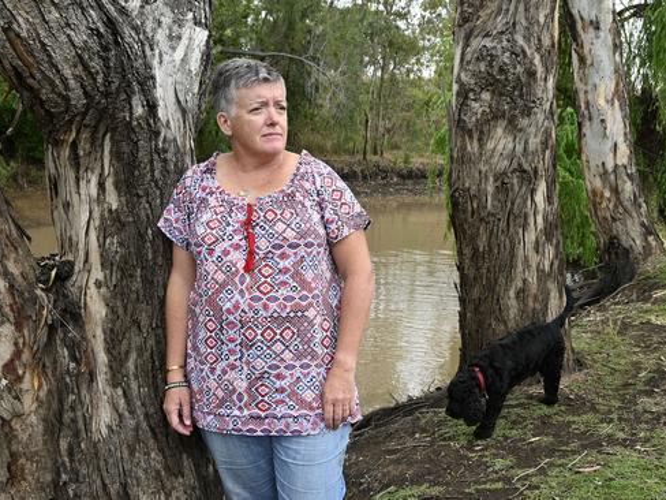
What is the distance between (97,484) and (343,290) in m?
1.15

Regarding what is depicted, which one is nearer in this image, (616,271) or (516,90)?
(516,90)

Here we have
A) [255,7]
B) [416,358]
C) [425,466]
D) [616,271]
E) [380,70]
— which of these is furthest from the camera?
[380,70]

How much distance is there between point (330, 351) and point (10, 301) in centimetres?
105

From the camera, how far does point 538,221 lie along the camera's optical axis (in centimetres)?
431

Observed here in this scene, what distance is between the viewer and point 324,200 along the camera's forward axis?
2404 millimetres

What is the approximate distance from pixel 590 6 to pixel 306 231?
5.75 meters

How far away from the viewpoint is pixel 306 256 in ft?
7.77

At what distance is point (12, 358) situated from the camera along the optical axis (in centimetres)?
257

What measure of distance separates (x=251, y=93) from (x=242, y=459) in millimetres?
1144

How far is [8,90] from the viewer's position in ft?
9.64

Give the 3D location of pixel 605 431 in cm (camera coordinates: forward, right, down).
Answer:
(382, 134, 89)

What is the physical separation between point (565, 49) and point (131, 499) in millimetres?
8019

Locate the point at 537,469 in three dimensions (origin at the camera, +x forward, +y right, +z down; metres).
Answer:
(3.48, 0.91, 0.98)

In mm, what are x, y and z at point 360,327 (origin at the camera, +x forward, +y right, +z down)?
(2422, 87, 238)

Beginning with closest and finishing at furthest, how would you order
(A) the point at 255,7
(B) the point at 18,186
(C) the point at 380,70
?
1. (B) the point at 18,186
2. (A) the point at 255,7
3. (C) the point at 380,70

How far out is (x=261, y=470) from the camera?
252 centimetres

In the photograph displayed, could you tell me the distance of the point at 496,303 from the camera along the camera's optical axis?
4.37 m

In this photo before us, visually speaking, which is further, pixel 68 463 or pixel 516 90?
pixel 516 90

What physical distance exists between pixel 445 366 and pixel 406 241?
28.5 feet

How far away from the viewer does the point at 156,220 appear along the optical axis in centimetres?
278

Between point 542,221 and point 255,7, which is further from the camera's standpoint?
point 255,7

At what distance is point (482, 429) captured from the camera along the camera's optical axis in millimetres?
3897
